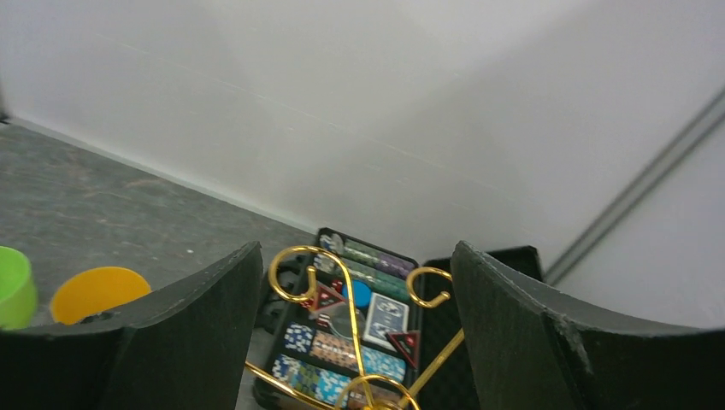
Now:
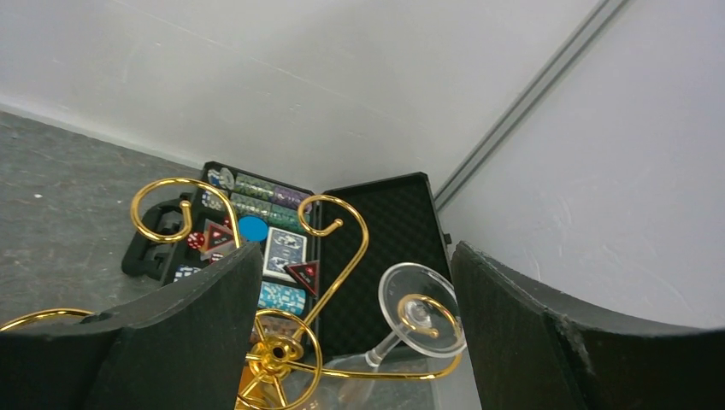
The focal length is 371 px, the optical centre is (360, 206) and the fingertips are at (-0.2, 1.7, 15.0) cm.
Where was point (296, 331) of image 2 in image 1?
[401, 401]
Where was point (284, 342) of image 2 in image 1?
[391, 408]
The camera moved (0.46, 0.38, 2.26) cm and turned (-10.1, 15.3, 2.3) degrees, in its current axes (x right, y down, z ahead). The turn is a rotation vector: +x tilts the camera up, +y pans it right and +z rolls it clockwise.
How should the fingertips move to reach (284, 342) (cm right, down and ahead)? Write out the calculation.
In image 1: (391, 408)
Lens distortion: small
Without the rotation = (391, 408) rotated by (10.1, -15.3, -2.3) degrees = (299, 332)
Disparity in x = 299 - 284 = 15 px
Pixels from centre = 299 - 360 = -61 px
Depth = (focal length * move right - pixels from centre * move ahead) / disparity = (371 * 0.46 - (-61) * 2.26) / 15 = (170.66 - (-137.86)) / 15 = 308.52 / 15 = 20.6 cm
Right of the camera = (x - centre x) * depth / focal length = (284 - 360) * 20.6 / 371 = -4.2 cm
Down from the camera = (y - centre y) * depth / focal length = (342 - 206) * 20.6 / 371 = 7.6 cm
From the fingertips = (right, down, depth) - fingertips = (-4.2, 7.6, 20.6) - (-0.2, 1.7, 15.0) = (-4.0, 5.9, 5.6) cm
Is that point where the fingertips would close? no
